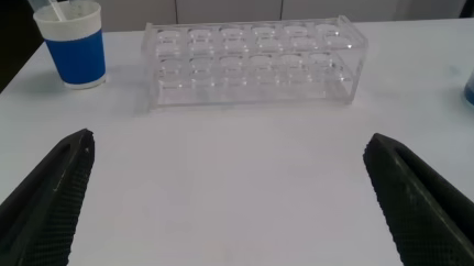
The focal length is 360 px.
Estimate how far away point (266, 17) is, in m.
1.354
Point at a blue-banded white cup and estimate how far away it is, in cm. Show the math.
Position in the image: (72, 35)
Edge pixels: (66, 2), (73, 88)
Span in the image = sqrt((73 - 66)^2 + (88 - 2)^2) = 86 px
Real span: about 10.3 cm
Depth = focal length * real span / span in the image = 360 * 10.3 / 86 = 43.1 cm
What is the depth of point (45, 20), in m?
0.398
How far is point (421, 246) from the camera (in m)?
0.087
